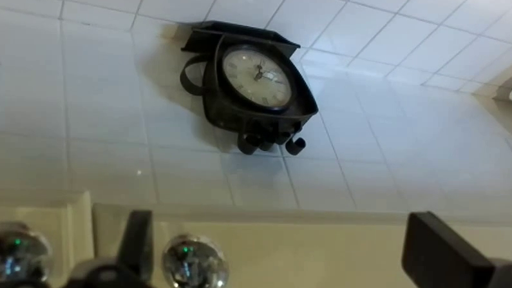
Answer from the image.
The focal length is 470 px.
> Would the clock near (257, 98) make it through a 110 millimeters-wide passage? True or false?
false
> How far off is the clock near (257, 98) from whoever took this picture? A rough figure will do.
The scene depth at the clock near (257, 98) is 711 millimeters.
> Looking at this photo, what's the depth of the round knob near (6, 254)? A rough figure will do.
From where the picture was taken, the round knob near (6, 254) is about 173 millimeters away.
